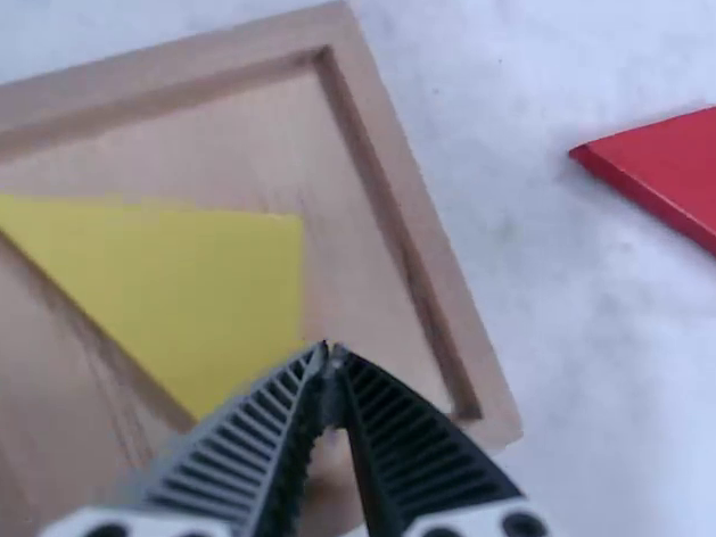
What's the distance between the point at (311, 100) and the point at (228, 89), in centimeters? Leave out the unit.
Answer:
1.9
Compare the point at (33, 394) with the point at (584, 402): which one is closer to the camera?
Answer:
point at (33, 394)
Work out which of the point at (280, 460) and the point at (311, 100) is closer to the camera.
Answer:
point at (280, 460)
